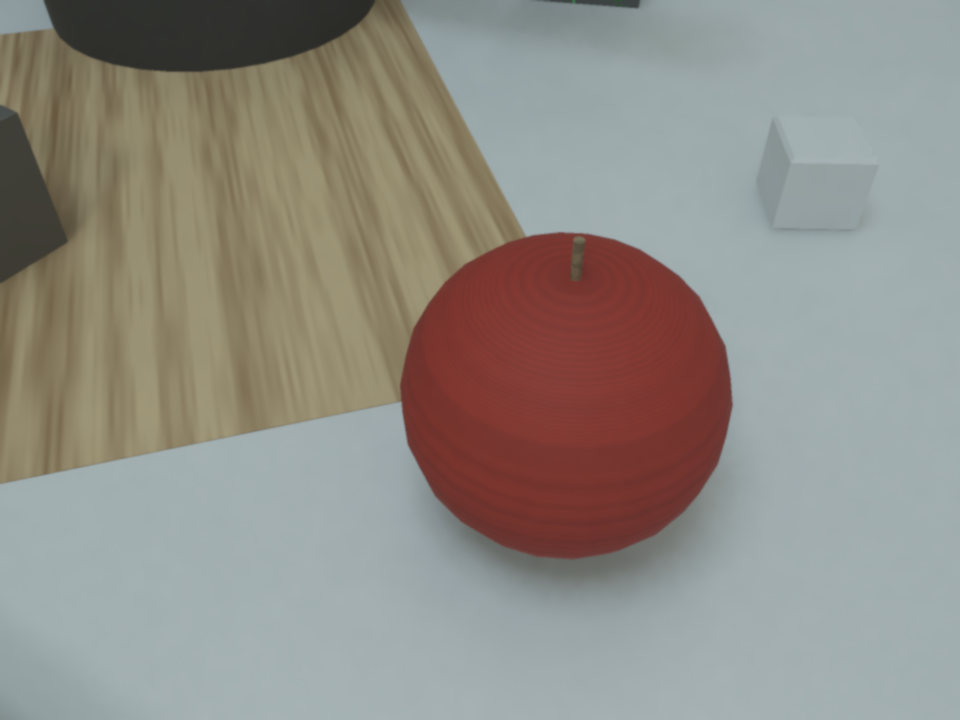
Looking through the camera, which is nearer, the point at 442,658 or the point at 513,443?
the point at 513,443

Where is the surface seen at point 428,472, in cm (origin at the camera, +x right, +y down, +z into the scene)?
(-1.2, 2.6, 21.0)

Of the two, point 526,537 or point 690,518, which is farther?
point 690,518

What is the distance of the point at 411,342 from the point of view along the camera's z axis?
215mm

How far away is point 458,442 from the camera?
7.66 inches

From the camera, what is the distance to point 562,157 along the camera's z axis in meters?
0.368

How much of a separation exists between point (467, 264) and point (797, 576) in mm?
115

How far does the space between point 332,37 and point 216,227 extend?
0.153 metres

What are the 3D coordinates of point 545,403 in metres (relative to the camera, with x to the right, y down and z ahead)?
(0.013, 0.009, 0.186)

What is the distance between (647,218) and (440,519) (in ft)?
0.505

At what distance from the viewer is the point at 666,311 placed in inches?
7.76

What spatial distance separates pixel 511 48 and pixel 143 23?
167 millimetres

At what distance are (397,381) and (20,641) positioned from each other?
12.0 centimetres

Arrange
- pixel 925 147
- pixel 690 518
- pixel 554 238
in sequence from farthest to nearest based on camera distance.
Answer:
pixel 925 147
pixel 690 518
pixel 554 238

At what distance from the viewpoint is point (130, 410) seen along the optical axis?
26.9cm

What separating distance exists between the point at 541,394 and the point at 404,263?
0.471ft

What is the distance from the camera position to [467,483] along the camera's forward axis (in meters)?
0.198

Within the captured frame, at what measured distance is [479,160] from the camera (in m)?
0.365

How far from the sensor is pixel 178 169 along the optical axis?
359mm

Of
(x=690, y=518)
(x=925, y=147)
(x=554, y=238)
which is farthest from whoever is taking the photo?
(x=925, y=147)

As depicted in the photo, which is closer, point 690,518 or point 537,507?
point 537,507

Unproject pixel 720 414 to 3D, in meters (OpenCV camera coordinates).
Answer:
(0.053, 0.012, 0.202)

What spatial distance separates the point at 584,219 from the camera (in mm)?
338
